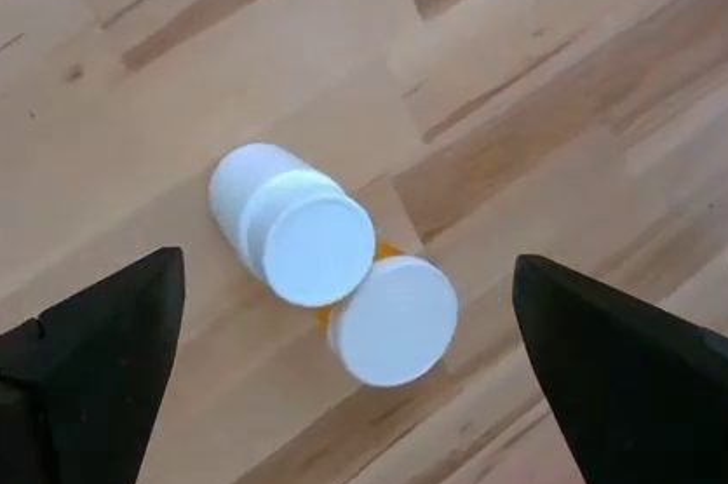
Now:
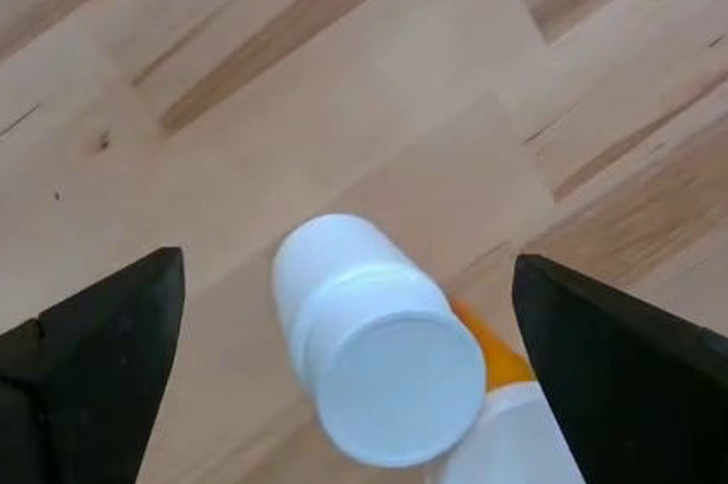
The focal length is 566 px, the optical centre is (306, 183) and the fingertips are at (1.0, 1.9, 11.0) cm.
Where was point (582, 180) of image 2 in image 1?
[444, 128]
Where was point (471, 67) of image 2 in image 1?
[368, 35]
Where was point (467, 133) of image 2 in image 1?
[363, 86]
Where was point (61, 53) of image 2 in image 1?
out of view
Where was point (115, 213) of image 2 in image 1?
[82, 133]
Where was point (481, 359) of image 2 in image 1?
[372, 239]
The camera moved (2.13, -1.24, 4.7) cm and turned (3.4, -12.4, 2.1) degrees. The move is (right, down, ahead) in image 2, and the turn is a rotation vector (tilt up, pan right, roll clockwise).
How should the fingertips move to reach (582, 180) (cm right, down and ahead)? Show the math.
In image 1: (444, 128)
Lens distortion: small
Corrected for the turn = (444, 128) rotated by (-3.4, 12.4, -2.1) degrees = (581, 151)
Parallax in y = 151 − 180 = -29 px
Pixels from centre = 151 − 183 = -32 px
Depth = (focal length × move down − pixels from centre × move ahead) ÷ parallax = (566 × (-1.24) − (-32) × 4.7) ÷ (-29) = (-701.84 − (-150.4)) ÷ (-29) = -551.44 ÷ (-29) = 19.0 cm
Right of the camera = (x − centre x) × depth ÷ focal length = (582 − 306) × 19.0 ÷ 566 = 9.3 cm
Down from the camera = (y − centre y) × depth ÷ focal length = (180 − 183) × 19.0 ÷ 566 = -0.1 cm
From the fingertips = (right, down, depth) − fingertips = (9.3, -0.1, 19.0) − (1.0, 1.9, 11.0) = (8.3, -2.0, 8.0) cm
Would the fingertips close on that exact spot? no
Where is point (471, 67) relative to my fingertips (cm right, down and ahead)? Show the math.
In image 1: (368, 35)
Lens distortion: small
Corrected for the turn = (368, 35) rotated by (-3.4, 12.4, -2.1) degrees = (490, 60)
Parallax in x = 490 − 471 = 19 px
Pixels from centre = 490 − 306 = 184 px
Depth = (focal length × move right − pixels from centre × move ahead) ÷ parallax = (566 × 2.13 − 184 × 4.7) ÷ 19 = (1205.58 − 864.8) ÷ 19 = 340.78 ÷ 19 = 17.9 cm
Right of the camera = (x − centre x) × depth ÷ focal length = (471 − 306) × 17.9 ÷ 566 = 5.2 cm
Down from the camera = (y − centre y) × depth ÷ focal length = (67 − 183) × 17.9 ÷ 566 = -3.7 cm
From the fingertips = (right, down, depth) − fingertips = (5.2, -3.7, 17.9) − (1.0, 1.9, 11.0) = (4.2, -5.6, 6.9) cm
Would the fingertips close on that exact spot? no
